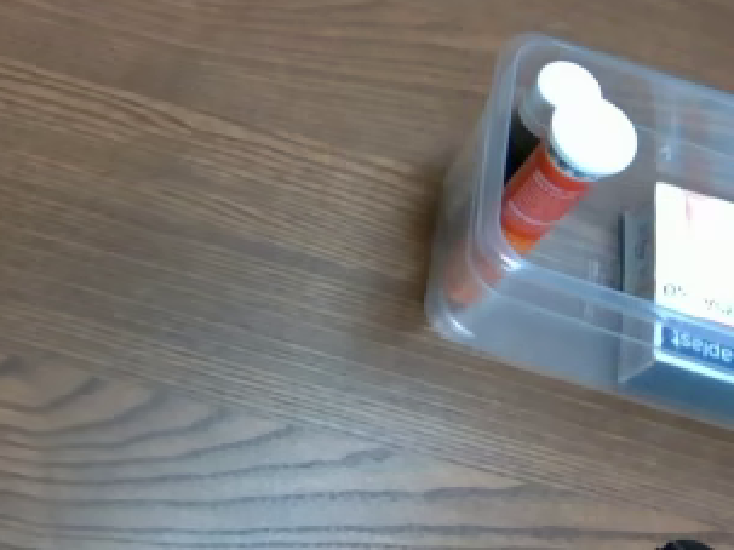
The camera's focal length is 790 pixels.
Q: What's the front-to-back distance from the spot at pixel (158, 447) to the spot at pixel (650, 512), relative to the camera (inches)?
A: by 2.5 inches
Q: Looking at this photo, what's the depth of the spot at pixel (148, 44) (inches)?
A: 17.3 inches from the camera.
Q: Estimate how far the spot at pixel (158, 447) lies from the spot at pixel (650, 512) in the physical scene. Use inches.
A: About 9.7 inches, straight-line.
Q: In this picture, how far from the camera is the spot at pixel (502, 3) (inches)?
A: Its depth is about 21.2 inches.
